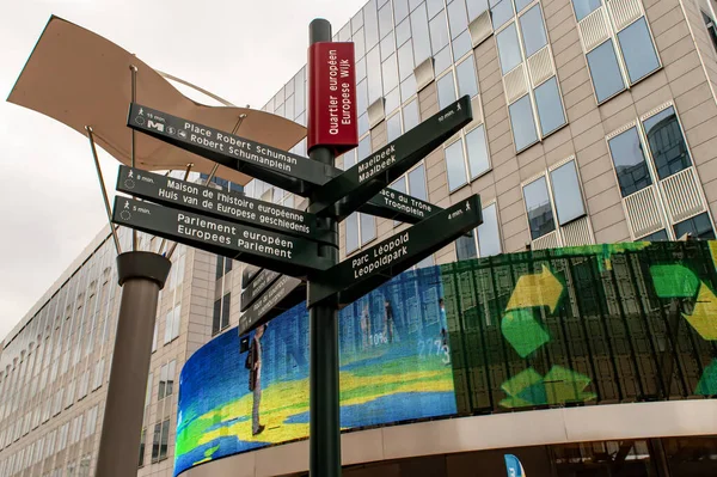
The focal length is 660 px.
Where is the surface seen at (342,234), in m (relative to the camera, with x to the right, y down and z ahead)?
(-0.74, -0.16, 30.14)

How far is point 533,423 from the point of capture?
14.2 metres

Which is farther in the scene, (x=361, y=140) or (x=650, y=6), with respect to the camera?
(x=361, y=140)

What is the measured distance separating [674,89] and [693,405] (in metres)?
9.55

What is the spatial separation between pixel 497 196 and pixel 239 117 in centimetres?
1418

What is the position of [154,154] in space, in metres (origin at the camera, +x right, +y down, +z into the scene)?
(-3.56, -1.46, 11.50)

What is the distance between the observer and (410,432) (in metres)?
15.4

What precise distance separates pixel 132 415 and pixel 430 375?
8.81 meters

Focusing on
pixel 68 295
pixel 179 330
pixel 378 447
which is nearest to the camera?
pixel 378 447

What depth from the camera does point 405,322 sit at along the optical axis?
16812 mm

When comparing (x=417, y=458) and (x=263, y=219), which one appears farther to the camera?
(x=417, y=458)

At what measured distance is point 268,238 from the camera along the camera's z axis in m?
6.27

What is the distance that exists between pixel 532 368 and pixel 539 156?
9.52 meters

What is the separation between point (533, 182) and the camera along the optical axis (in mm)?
22031

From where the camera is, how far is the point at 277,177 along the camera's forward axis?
22.1ft

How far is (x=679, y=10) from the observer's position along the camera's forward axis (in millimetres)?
19156

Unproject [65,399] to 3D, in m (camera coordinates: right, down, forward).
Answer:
(-23.91, 13.15, 53.66)

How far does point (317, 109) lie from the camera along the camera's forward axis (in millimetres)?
7137

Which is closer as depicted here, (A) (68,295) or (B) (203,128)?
(B) (203,128)

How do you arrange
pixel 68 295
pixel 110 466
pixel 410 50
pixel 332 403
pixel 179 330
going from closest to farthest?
pixel 332 403 < pixel 110 466 < pixel 410 50 < pixel 179 330 < pixel 68 295

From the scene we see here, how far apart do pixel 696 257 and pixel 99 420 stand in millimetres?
40486

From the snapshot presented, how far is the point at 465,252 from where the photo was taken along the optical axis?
78.2ft

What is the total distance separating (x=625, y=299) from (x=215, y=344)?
12.8m
